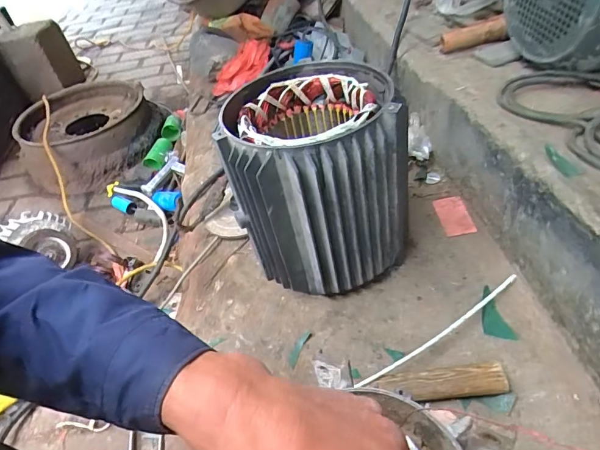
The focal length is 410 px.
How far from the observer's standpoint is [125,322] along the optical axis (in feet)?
0.774

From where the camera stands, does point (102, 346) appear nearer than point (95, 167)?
Yes

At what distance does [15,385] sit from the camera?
0.829ft

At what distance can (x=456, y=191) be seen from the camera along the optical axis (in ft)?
2.445

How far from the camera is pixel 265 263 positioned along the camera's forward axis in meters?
0.643

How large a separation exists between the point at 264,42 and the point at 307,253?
1003 millimetres

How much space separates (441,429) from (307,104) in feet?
1.537

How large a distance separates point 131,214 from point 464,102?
2.921 ft

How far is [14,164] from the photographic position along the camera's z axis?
1.496 metres

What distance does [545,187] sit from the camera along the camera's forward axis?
1.656ft

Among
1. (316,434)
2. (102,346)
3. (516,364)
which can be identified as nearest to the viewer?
(316,434)

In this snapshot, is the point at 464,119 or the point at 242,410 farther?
the point at 464,119

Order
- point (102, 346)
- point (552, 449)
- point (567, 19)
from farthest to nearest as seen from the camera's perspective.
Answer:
1. point (567, 19)
2. point (552, 449)
3. point (102, 346)

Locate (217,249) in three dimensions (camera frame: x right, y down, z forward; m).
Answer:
(-0.153, 0.045, 0.766)

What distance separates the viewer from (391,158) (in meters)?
0.502

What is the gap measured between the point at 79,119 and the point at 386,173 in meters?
1.383

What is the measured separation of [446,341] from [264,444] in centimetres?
41.6

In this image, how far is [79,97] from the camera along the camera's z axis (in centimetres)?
154.8

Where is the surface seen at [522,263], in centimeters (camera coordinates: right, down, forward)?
(31.7, 5.5, 58.9)

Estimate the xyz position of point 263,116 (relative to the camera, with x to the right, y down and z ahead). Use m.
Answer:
(-0.053, -0.156, 0.591)

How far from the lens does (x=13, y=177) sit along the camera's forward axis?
1.498 m

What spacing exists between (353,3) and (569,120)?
93.3cm

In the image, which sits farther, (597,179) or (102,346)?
(597,179)
